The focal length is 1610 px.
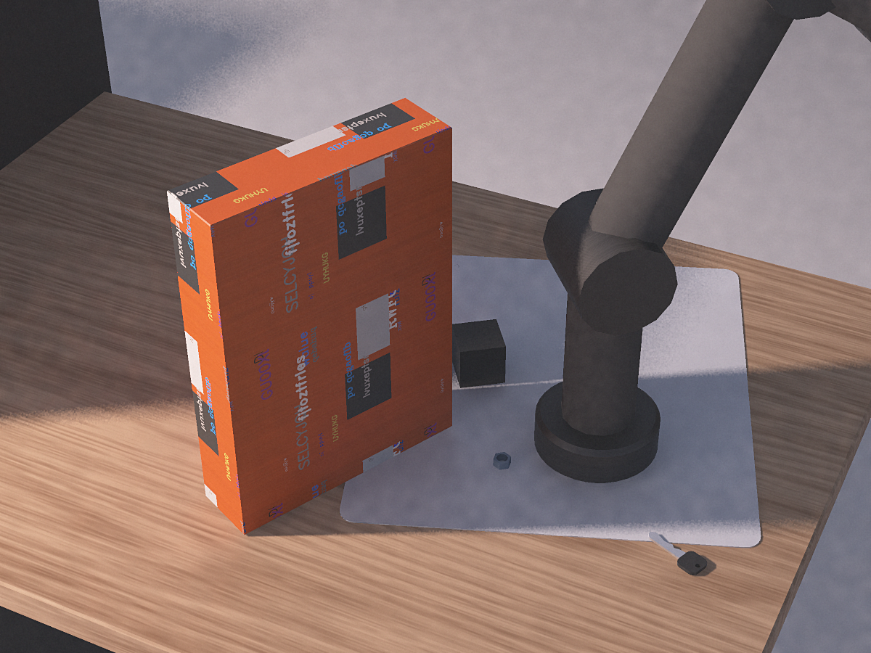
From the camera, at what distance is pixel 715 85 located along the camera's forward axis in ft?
3.579

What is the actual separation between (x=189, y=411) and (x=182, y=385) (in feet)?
0.114

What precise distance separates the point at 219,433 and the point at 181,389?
0.192 meters

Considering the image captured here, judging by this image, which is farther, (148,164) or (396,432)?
(148,164)

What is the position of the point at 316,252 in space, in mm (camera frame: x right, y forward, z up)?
(-83, 1124, 52)

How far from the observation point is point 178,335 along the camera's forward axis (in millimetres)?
1422

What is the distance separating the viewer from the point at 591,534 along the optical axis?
1.222 meters

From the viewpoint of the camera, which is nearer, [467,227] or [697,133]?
[697,133]

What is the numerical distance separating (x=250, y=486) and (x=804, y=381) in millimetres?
486

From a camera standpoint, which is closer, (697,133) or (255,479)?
(697,133)

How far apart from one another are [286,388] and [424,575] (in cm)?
17.3

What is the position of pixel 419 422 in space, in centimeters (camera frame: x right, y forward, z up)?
(-1.3, 129.1, -7.7)

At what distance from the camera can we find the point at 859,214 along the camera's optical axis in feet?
10.574

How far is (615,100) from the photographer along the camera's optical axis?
3.593 metres

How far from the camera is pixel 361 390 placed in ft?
4.023

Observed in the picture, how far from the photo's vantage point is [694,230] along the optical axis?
10.438ft

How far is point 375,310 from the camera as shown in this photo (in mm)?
1193
